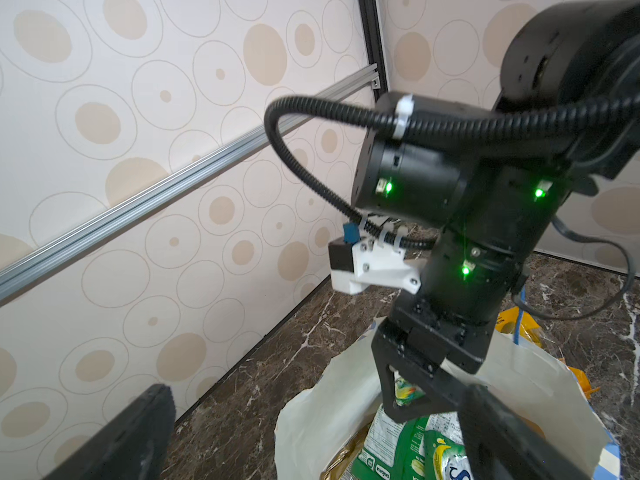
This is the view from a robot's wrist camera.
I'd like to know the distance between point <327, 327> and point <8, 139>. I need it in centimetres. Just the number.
64.1
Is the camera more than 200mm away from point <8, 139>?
Yes.
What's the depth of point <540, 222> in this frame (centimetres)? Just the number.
17.4
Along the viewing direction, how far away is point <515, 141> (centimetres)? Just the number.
15.0
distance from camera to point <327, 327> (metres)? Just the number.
0.718
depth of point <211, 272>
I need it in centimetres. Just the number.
65.2
